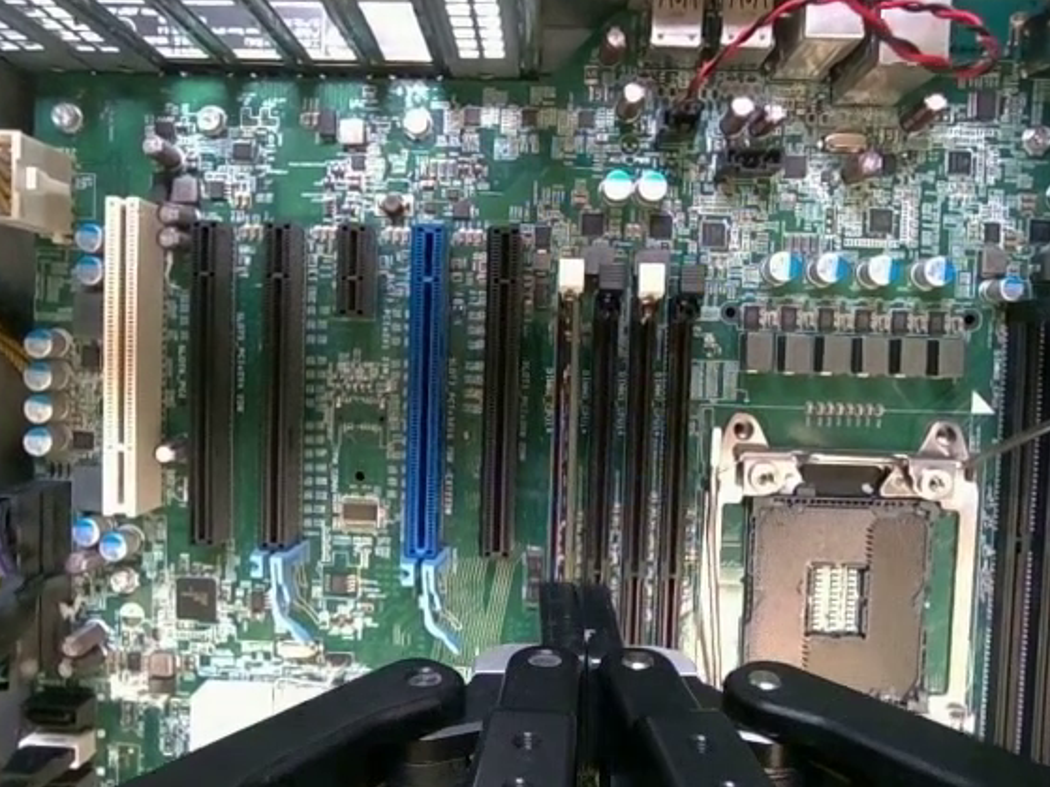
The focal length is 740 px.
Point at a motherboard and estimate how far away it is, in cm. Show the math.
Pixel: (423, 352)
Edge pixels: (36, 421), (1004, 360)
Apparent size = √((1004 − 36)² + (421 − 360)²) = 970 px
Real size ≈ 26.9 cm
Distance = focal length × real size / apparent size = 740 × 26.9 / 970 = 20.5 cm
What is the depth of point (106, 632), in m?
0.215
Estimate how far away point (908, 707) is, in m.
0.206
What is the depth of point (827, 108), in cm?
20.3
